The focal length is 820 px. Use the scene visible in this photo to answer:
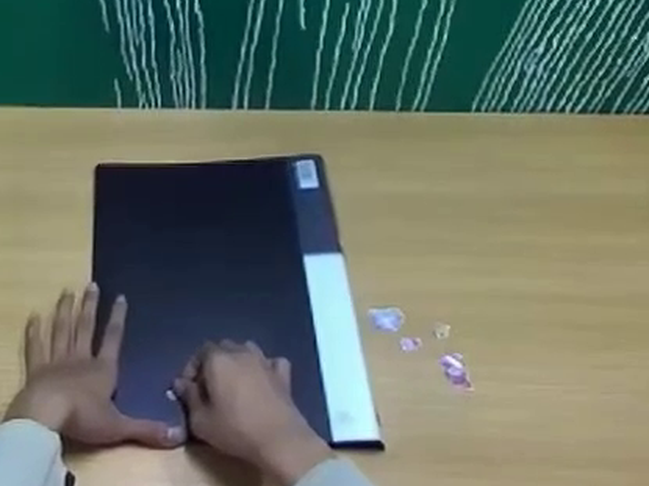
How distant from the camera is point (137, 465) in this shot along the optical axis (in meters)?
0.67

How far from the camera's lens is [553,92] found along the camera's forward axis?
0.99 m

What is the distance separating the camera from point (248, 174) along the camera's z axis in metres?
0.89

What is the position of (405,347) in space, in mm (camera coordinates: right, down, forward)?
(64, 89, 785)

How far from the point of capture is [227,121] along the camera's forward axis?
3.022ft

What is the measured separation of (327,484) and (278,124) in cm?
45.4

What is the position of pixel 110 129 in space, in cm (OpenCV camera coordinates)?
(-23.0, -12.5, 89.4)

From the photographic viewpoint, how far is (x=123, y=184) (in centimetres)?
85.9

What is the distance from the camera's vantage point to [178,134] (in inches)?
35.53

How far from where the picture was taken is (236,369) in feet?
2.14

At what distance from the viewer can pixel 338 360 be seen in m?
0.75

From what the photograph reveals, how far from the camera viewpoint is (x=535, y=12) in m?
0.90

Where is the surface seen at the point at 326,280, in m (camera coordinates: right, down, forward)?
(0.000, 0.034, 0.801)
